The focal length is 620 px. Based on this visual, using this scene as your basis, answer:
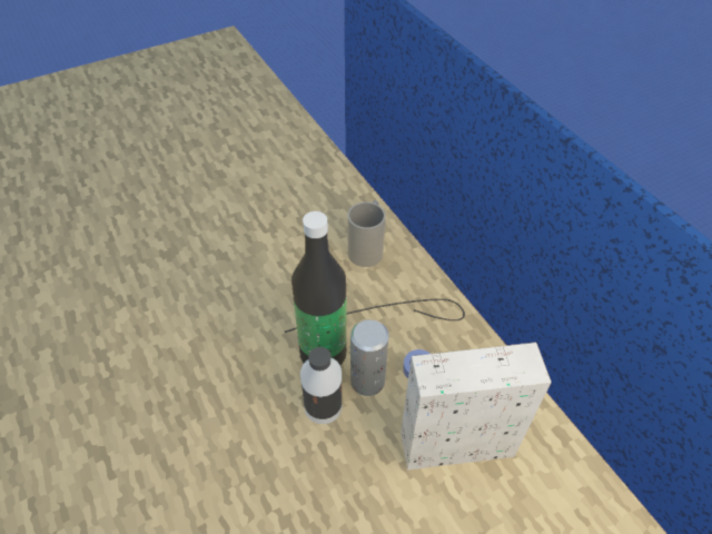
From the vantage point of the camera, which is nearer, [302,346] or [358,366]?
[358,366]

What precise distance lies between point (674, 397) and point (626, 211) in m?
0.383

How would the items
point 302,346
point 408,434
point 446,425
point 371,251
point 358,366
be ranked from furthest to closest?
point 371,251 > point 302,346 > point 358,366 > point 408,434 > point 446,425

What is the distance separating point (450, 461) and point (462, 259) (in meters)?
0.948

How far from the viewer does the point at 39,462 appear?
0.872 meters

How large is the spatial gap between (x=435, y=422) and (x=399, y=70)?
1.150 m

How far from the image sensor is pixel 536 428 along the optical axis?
35.83 inches

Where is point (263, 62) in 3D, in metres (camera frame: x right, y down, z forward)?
(-0.232, -0.510, 1.543)

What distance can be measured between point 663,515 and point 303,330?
3.304 ft

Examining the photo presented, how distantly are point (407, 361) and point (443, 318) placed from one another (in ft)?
0.376

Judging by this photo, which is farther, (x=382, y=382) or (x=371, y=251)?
(x=371, y=251)

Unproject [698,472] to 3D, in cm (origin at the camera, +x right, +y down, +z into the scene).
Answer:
(67.7, 40.6, 122.2)

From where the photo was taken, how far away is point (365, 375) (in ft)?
2.928

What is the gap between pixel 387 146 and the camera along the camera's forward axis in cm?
189.6

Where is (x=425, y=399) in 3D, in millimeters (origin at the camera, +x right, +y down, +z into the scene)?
(80, 154, 714)

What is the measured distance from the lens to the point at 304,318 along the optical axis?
34.25 inches

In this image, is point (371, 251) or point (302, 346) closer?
point (302, 346)

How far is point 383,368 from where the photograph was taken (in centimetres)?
89.7

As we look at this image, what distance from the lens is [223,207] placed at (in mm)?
1207

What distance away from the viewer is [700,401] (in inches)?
45.07

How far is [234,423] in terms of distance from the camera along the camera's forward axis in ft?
2.994

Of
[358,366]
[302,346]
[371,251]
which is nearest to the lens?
[358,366]

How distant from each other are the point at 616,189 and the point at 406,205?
2.841ft
